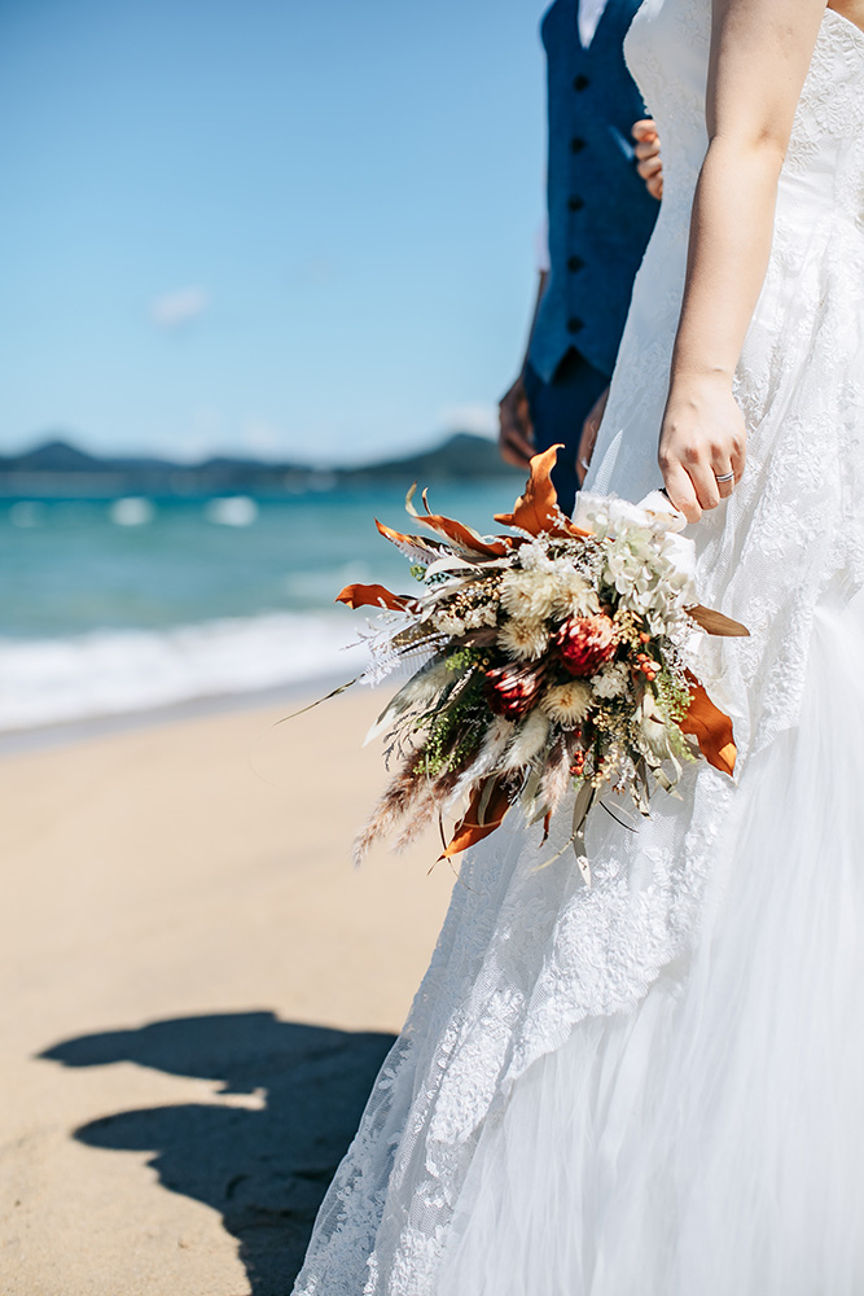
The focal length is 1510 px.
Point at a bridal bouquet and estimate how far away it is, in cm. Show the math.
Location: (539, 666)
Opposite edges: (356, 845), (691, 542)
Size in the image = √((691 - 356)² + (845 - 542)²) = 452 px
Actual size ≈ 40.5 cm
Depth = focal length · actual size / size in the image = 1510 · 40.5 / 452 = 135.3 cm
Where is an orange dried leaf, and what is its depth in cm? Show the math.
Location: (457, 530)
Opposite edges: (406, 503), (503, 555)
Size in the image = √((503 - 406)² + (555 - 503)²) = 110 px
Actual size ≈ 10.1 cm
Depth = focal length · actual size / size in the image = 1510 · 10.1 / 110 = 138.6 cm
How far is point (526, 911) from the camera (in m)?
1.454
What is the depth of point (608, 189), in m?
1.918
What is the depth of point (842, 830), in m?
1.337
